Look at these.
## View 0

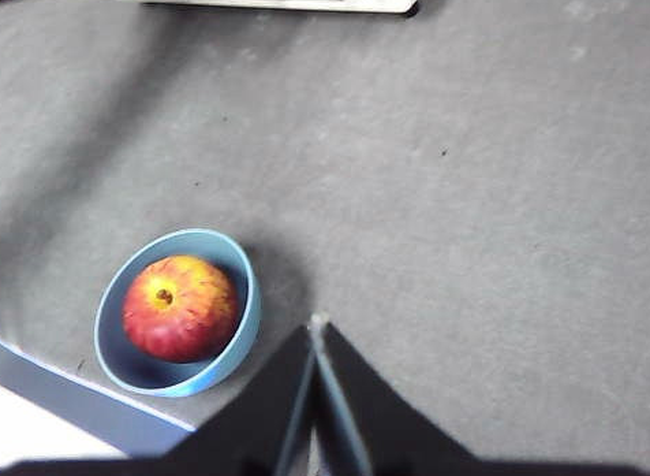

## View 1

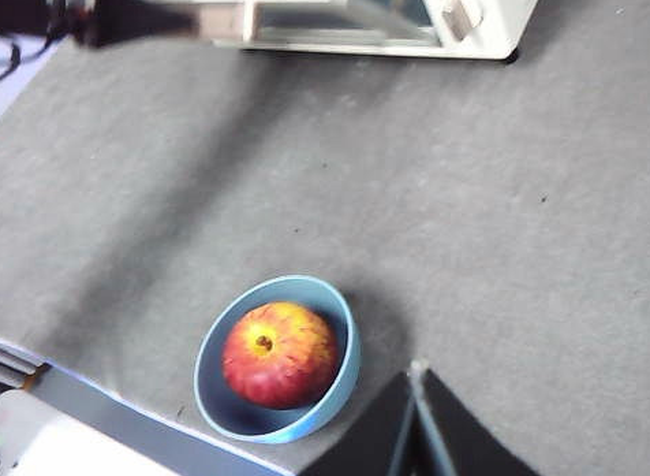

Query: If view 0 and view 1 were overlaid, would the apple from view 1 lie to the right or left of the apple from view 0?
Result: right
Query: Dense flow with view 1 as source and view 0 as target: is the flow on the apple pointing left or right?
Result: left
